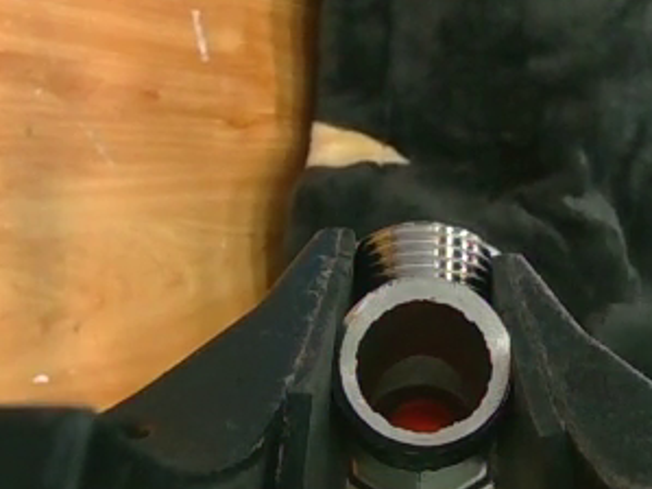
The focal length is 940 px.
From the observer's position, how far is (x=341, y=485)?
127mm

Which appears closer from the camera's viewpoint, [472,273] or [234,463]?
[234,463]

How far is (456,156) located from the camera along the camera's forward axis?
48.5cm

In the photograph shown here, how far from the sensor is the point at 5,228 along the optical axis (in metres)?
0.40

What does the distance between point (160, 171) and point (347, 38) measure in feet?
0.43

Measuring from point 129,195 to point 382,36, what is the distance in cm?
16.0

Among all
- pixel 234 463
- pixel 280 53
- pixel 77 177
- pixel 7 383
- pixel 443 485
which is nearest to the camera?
pixel 234 463

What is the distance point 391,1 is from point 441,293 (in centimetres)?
40.6

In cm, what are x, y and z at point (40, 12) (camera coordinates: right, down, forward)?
(-12.2, -10.1, 41.2)

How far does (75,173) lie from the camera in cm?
42.6

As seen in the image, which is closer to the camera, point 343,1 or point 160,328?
point 160,328

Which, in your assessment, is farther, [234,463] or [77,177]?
[77,177]

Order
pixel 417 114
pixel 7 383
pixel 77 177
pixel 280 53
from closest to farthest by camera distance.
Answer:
1. pixel 7 383
2. pixel 77 177
3. pixel 417 114
4. pixel 280 53

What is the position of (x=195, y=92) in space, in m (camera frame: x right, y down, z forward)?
(-0.065, -0.078, 0.483)

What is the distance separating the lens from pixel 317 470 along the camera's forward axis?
96 millimetres

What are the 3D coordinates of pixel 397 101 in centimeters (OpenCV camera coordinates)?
(3.9, -7.7, 49.9)

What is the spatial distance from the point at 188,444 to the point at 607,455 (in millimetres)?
32

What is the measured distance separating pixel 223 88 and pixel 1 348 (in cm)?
17.8

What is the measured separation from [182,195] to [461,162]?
0.14 metres

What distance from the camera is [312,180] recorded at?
1.580 feet

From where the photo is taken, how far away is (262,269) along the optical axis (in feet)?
1.70

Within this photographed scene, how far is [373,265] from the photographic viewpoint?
0.452ft

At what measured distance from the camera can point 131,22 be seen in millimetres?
451
